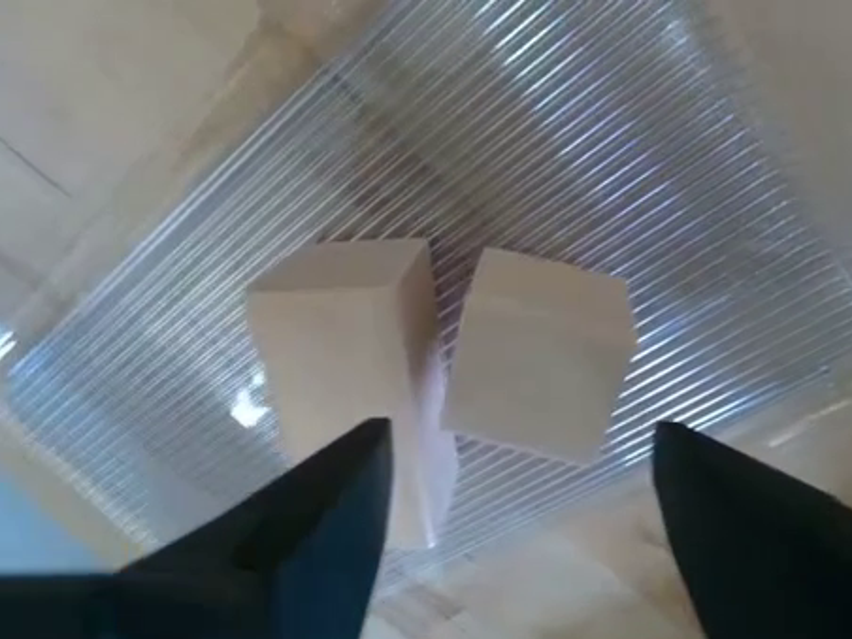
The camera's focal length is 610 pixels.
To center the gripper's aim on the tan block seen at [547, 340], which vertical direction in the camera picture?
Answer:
The answer is up.
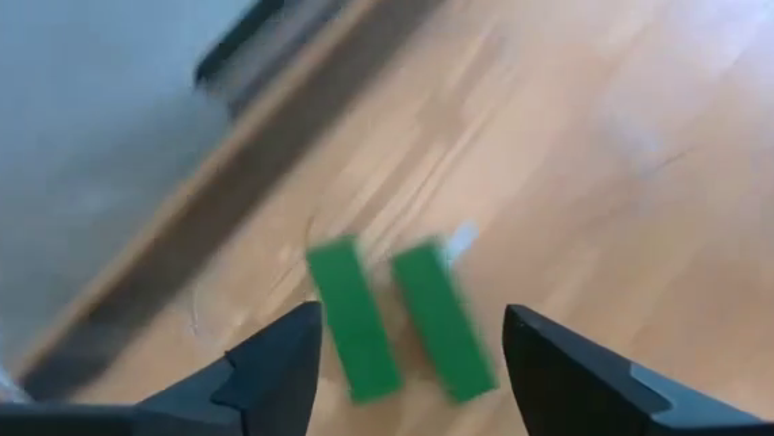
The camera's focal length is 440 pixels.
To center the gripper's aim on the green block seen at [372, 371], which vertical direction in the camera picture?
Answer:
The answer is down.
